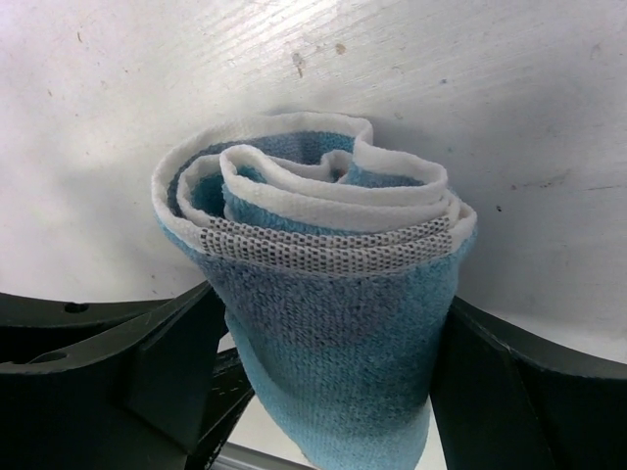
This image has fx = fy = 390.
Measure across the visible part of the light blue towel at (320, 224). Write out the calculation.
Physical size ≈ 11.4 cm
Edge pixels: (260, 117), (427, 413)
Size in the image = √((427 - 260)² + (413 - 117)²) = 340 px
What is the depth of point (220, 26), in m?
0.126
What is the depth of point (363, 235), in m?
0.085
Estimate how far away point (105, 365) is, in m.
0.068
